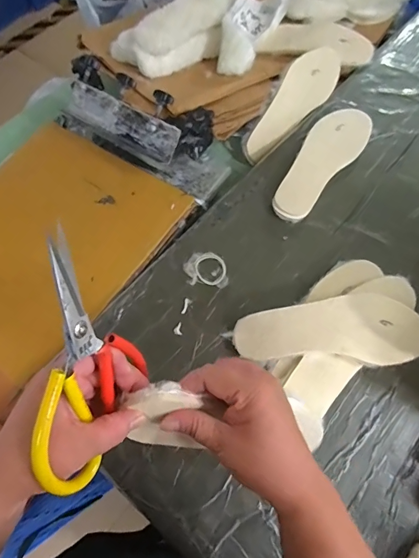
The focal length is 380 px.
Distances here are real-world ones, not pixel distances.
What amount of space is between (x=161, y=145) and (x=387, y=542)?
64.9cm

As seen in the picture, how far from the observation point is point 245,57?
28.23 inches

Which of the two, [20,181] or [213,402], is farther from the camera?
[20,181]

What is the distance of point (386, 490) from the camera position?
1.595 ft

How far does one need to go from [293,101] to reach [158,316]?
0.485m

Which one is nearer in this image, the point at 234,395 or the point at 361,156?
the point at 234,395

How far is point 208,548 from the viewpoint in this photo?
457 mm

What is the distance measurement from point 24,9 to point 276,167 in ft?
7.072

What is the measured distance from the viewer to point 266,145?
727 millimetres

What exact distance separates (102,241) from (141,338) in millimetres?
203

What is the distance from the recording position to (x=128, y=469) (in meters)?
0.489

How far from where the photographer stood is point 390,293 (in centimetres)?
56.4

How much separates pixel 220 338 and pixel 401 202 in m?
0.397

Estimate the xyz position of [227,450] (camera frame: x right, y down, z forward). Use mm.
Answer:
(13, 126, 281)

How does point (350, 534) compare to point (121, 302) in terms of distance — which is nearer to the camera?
point (350, 534)

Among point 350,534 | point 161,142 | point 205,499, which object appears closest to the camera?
point 350,534

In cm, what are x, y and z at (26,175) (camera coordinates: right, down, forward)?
(-32.6, -18.6, 68.8)

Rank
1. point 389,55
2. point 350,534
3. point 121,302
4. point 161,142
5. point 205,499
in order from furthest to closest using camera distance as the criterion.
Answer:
point 389,55
point 161,142
point 121,302
point 205,499
point 350,534

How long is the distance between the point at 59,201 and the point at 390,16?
833 millimetres

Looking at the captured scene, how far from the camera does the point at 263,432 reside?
0.897ft

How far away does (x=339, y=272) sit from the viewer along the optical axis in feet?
1.920

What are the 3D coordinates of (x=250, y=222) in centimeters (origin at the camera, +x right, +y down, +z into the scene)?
(6.9, -9.5, 64.9)

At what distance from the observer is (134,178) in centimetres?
69.1
